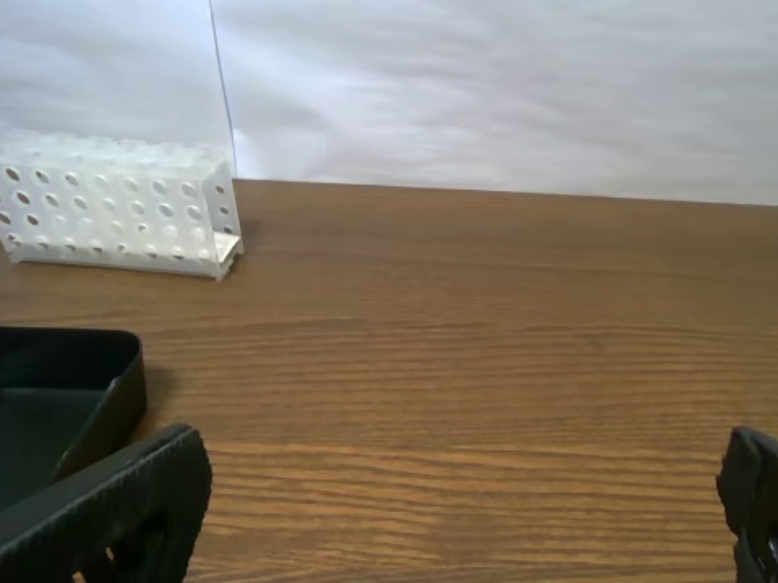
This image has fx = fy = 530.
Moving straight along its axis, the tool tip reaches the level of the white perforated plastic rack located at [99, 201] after 0.331m.
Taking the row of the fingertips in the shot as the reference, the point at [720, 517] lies below it.
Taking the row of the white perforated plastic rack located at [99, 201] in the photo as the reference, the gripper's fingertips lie below it.
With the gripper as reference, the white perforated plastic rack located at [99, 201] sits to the left.
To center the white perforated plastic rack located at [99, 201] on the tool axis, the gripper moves 0.298m to the left and 0.060m down.
